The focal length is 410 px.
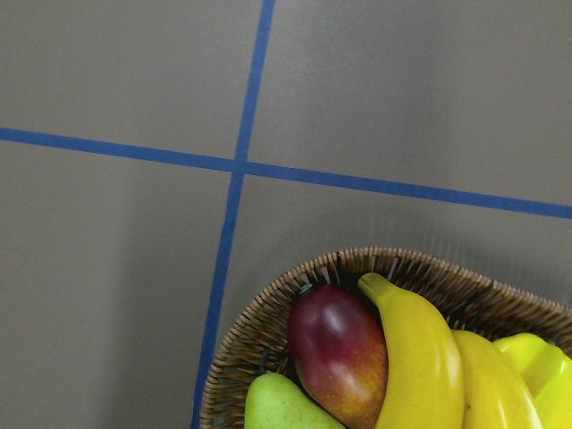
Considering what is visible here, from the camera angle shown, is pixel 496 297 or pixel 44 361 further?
pixel 44 361

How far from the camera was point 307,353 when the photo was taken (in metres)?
0.245

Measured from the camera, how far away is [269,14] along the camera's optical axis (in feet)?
1.073

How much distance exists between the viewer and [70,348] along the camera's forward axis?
12.25 inches

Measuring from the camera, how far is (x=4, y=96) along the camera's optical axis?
1.070ft

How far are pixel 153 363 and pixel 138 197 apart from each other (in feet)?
0.414

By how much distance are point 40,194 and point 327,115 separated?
0.759ft

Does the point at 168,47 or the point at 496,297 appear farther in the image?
the point at 168,47

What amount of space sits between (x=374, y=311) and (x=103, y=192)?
22.0cm

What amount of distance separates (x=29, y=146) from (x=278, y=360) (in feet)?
0.828

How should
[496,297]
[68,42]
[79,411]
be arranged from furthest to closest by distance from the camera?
1. [68,42]
2. [79,411]
3. [496,297]

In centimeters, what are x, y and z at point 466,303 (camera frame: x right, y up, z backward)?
(11.8, -5.9, -27.0)

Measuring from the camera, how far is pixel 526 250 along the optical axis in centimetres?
31.0

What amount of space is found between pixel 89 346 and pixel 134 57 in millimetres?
226

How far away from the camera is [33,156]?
0.322m

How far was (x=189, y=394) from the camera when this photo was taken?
30.7 cm

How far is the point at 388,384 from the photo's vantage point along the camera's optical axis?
223 mm

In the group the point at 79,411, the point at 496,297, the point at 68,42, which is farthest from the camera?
the point at 68,42

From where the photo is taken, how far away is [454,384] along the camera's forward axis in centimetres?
20.8

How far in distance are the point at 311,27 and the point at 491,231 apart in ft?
0.691

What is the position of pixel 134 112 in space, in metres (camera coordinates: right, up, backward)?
(-0.119, 0.079, -0.323)

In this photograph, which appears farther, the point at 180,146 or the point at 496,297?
the point at 180,146

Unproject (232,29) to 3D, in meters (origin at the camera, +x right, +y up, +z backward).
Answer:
(-0.042, 0.146, -0.327)
